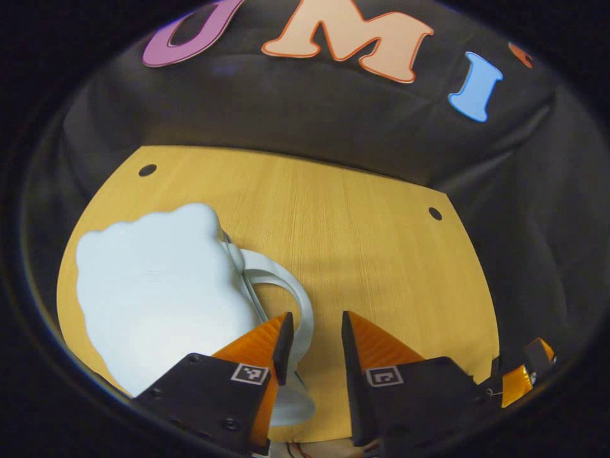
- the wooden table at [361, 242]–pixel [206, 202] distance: 13 inches.
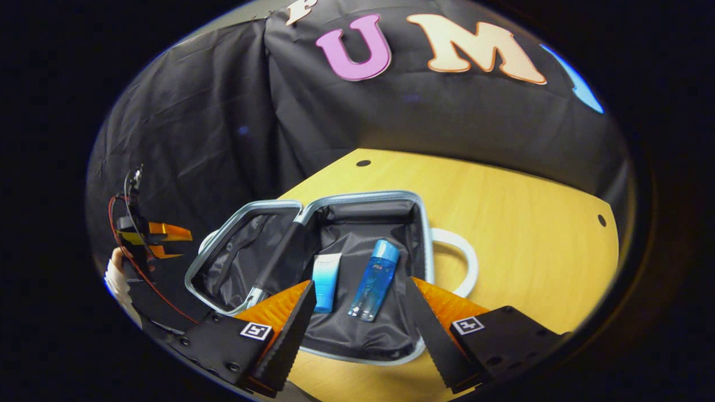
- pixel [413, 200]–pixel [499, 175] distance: 14 inches.
